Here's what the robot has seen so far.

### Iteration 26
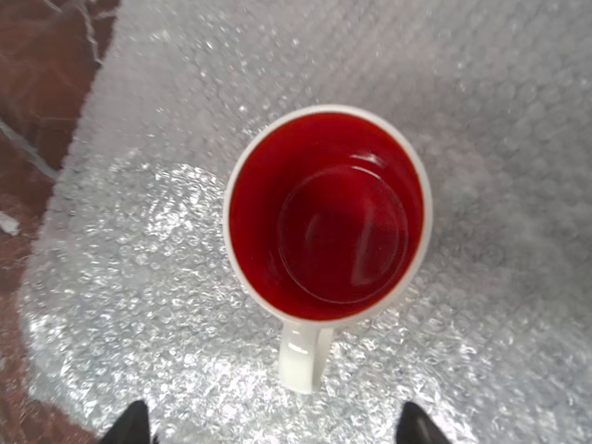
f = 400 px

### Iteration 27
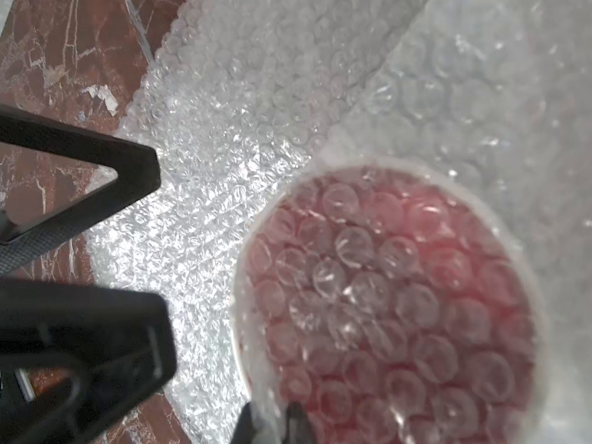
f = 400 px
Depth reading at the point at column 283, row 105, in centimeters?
21.5 centimetres.
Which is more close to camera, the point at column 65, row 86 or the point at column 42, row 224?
The point at column 42, row 224.
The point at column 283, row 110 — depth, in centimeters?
21.5 centimetres.
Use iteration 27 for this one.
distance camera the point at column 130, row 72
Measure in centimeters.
29.1 centimetres.
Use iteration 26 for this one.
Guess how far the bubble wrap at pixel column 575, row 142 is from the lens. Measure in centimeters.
22.1 centimetres.
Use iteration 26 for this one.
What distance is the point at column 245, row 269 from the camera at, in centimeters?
16.8 centimetres.
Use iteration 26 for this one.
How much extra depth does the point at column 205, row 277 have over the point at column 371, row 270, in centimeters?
3.4 centimetres.
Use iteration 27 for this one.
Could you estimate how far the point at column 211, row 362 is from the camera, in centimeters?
23.6 centimetres.
